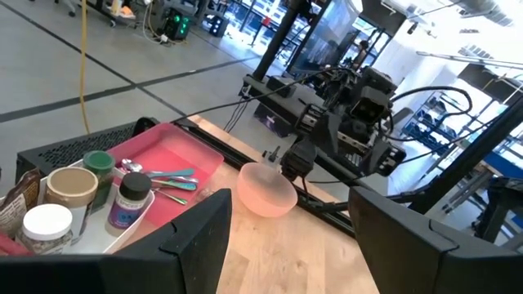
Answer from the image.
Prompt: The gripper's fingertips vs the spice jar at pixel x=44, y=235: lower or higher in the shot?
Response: higher

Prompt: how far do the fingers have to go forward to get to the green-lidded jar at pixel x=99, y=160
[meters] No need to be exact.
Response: 0.29 meters

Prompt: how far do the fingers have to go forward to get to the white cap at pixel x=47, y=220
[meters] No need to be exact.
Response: 0.16 meters

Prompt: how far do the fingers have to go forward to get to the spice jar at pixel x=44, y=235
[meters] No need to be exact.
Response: 0.15 meters

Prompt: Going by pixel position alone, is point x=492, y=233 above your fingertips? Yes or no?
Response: no

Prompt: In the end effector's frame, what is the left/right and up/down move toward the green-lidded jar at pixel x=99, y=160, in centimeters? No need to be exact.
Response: left 27 centimeters, down 10 centimeters

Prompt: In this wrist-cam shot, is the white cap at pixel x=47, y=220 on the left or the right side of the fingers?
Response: left

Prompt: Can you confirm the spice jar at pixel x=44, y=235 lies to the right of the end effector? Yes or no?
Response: no

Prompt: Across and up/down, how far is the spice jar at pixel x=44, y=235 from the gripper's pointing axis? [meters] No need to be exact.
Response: left 0.26 meters, down 0.14 meters

